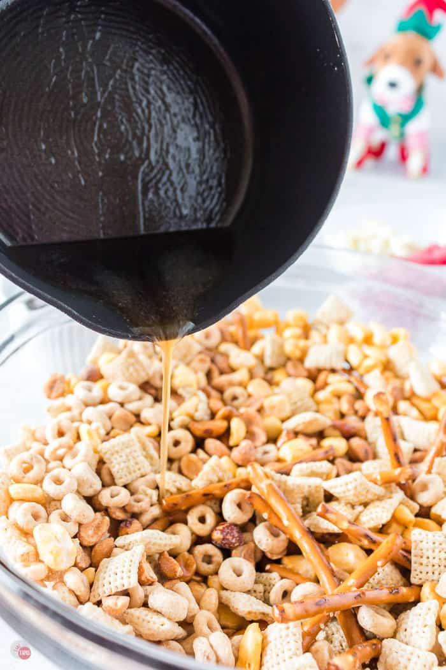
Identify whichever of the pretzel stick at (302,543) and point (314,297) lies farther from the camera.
Point (314,297)

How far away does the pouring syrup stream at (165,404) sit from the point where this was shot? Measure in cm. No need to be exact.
About 52 cm

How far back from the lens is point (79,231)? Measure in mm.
About 523 mm

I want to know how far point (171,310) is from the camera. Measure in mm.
About 512 mm

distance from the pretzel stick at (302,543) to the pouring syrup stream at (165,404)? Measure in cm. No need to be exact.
About 8 cm

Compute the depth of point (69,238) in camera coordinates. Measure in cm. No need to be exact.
About 52 cm

